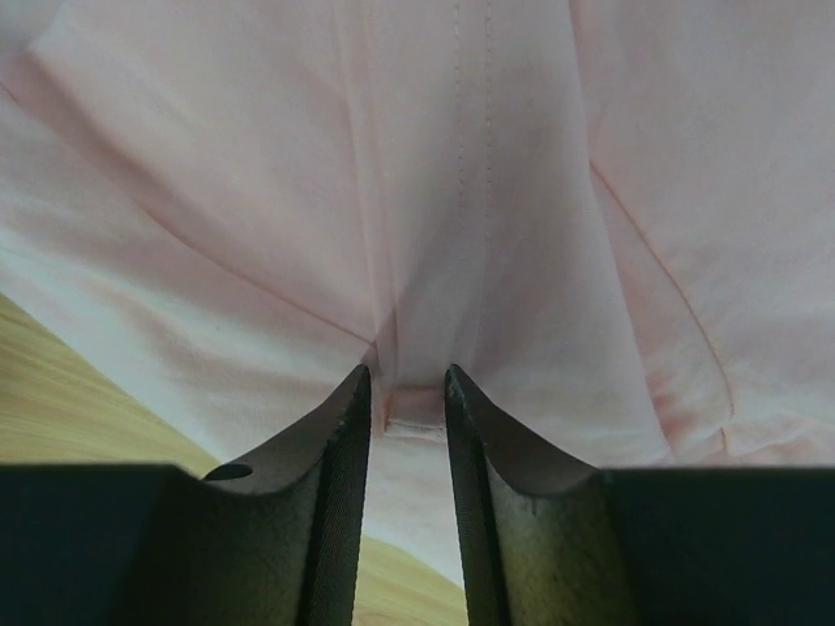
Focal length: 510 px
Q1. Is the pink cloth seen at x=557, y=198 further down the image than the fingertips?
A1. no

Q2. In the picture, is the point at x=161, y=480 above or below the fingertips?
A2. below

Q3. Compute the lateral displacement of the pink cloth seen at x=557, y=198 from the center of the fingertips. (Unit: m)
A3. 0.037 metres right

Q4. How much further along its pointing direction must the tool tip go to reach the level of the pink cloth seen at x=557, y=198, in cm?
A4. approximately 2.2 centimetres

